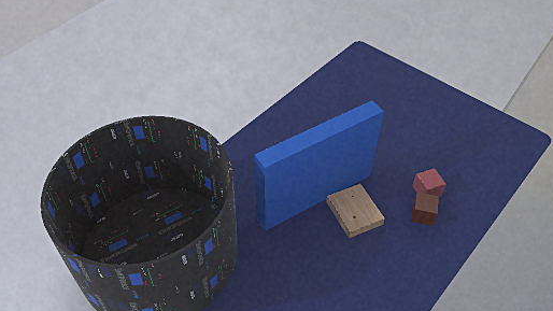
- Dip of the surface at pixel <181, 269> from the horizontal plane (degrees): 90
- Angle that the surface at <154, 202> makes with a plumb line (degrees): 90
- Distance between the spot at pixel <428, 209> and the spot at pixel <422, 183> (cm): 5.0
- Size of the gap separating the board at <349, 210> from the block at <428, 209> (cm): 4.4
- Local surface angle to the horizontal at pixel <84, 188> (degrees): 89
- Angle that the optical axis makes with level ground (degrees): 50
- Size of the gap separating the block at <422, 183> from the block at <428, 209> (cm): 0.8
